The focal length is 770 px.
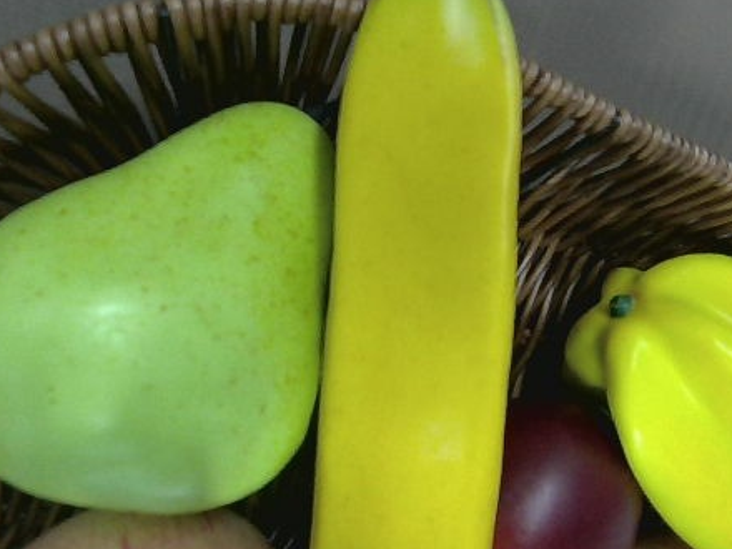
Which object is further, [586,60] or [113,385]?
[586,60]

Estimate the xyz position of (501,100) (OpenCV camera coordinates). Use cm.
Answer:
(2.4, -3.1, 13.4)

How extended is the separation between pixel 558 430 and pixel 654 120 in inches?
3.95

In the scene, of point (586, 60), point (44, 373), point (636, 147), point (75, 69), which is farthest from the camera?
point (586, 60)

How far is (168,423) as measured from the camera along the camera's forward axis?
0.14 meters

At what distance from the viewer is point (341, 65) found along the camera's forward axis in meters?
0.17

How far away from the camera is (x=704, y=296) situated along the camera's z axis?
197mm

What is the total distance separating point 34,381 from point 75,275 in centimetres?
1.9

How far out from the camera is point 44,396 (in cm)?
13.1

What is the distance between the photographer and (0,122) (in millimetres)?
150

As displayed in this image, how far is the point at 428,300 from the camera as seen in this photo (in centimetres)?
13.9

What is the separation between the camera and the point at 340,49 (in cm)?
16.1

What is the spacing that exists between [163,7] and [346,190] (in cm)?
5.0

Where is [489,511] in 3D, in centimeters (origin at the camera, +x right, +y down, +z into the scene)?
(2.5, 4.7, 15.5)

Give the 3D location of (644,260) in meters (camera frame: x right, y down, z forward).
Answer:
(0.083, -0.004, 0.228)

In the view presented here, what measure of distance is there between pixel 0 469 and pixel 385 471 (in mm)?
69

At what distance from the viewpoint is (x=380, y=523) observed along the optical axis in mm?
150

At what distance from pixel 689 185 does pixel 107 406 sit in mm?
147

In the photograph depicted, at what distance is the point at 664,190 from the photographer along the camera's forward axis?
198mm

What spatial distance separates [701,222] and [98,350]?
0.16 metres

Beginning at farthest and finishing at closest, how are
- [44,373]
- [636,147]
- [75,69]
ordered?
1. [636,147]
2. [75,69]
3. [44,373]

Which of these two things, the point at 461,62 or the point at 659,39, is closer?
the point at 461,62

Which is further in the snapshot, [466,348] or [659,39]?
[659,39]
